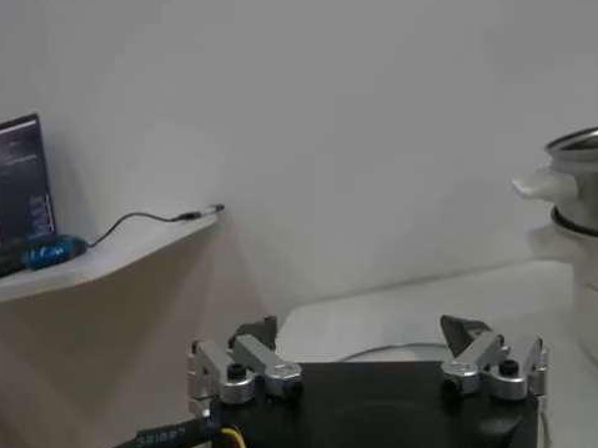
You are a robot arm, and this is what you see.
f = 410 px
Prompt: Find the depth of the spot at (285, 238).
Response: around 0.762 m

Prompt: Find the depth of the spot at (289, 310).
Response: around 0.791 m

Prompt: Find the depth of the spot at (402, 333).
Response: around 0.558 m

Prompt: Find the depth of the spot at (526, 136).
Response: around 0.643 m

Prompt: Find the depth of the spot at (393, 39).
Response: around 0.657 m

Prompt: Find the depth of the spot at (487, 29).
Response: around 0.624 m

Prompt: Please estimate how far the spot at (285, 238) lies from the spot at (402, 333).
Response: around 0.293 m

